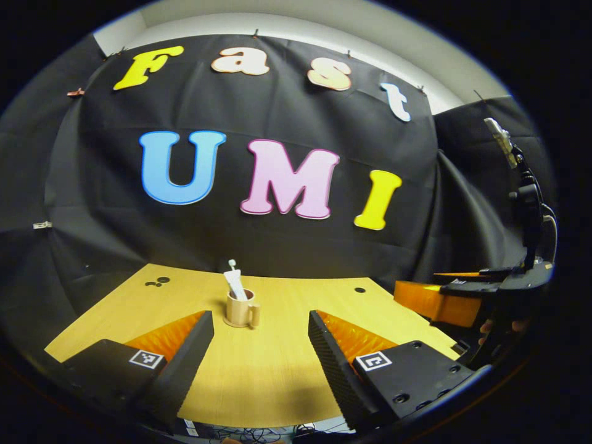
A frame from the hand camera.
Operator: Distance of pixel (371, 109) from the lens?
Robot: Maybe 28.6 inches.
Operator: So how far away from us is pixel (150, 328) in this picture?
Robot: Pixel (150, 328) sits about 13.5 inches away.
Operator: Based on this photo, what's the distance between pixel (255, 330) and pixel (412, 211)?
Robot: Around 36.4 inches.
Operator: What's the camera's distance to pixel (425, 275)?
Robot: 34.3 inches.
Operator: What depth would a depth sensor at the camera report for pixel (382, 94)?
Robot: That's 27.9 inches.
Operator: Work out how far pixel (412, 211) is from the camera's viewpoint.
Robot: 35.3 inches, roughly.
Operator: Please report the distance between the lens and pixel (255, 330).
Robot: I'd estimate 18.6 inches.
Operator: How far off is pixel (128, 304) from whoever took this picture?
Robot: Roughly 15.5 inches from the viewpoint.
